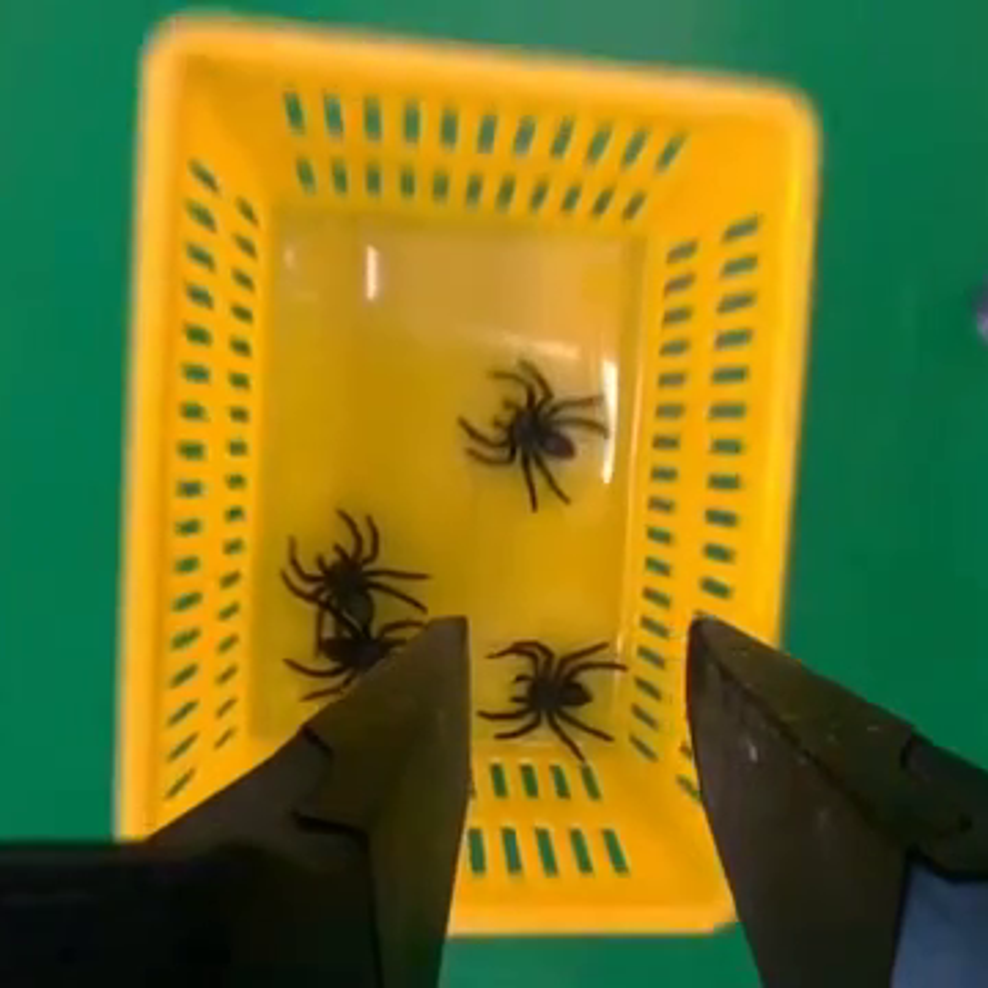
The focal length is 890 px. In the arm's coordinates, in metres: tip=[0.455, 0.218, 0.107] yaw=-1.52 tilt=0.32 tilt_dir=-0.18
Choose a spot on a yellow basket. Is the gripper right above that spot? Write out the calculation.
Yellow basket: at (467, 467)
Spot straight below the gripper: (515, 567)
Gap right in the image ≈ -0.012 m
Gap up in the image ≈ 0.024 m
Image right, in the arm's axes = (cos(yaw), sin(yaw)) = (cos(-1.52), sin(-1.52)) = (0.051, -0.999)
Image up, in the arm's axes = (-sin(yaw), cos(yaw)) = (0.999, 0.051)
Move = gap right · image right + gap up · image up = -0.012 · (0.051, -0.999) + 0.024 · (0.999, 0.051) = (0.023, 0.013) m
New position = tip + move = (0.455, 0.218) + (0.023, 0.013) = (0.478, 0.231) m
Distance to move = √(0.023² + 0.013²) = 0.026 m
Lined up (within 0.02 m)? 0.026 ≥ 0.02, so no
